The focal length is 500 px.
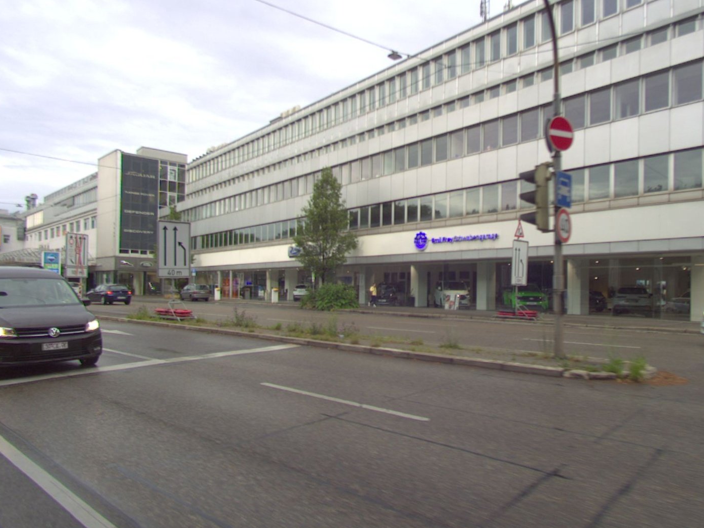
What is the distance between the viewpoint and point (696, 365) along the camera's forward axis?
846cm

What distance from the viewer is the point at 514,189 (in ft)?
94.0

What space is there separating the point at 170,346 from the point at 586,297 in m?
23.1

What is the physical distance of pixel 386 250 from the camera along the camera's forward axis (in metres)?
34.2

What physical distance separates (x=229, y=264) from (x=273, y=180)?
11.5m

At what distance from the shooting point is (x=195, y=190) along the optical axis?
239ft

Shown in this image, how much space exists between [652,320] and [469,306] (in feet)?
44.4

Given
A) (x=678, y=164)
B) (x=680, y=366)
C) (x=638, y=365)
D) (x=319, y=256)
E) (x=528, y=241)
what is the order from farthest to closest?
(x=319, y=256) > (x=528, y=241) > (x=678, y=164) > (x=680, y=366) > (x=638, y=365)

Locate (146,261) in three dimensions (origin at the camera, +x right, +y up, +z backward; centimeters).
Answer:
(-2828, 27, -7161)

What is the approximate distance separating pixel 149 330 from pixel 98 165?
225 ft

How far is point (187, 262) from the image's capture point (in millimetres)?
19134

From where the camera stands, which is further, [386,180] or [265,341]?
[386,180]

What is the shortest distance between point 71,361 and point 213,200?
4989 cm

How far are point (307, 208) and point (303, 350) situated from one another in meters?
25.3

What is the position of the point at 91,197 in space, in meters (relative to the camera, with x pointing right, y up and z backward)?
(-39.11, 9.66, -78.87)

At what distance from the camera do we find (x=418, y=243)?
3178 centimetres

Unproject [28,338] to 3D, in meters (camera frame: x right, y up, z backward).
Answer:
(-5.24, -1.18, -8.51)

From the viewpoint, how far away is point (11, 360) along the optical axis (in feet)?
27.6

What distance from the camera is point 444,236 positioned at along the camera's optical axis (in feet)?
98.7

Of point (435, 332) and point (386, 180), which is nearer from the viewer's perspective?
point (435, 332)

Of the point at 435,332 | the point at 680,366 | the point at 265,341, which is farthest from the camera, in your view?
the point at 435,332

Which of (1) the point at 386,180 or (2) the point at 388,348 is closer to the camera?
(2) the point at 388,348

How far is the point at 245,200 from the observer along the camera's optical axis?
52.5 metres
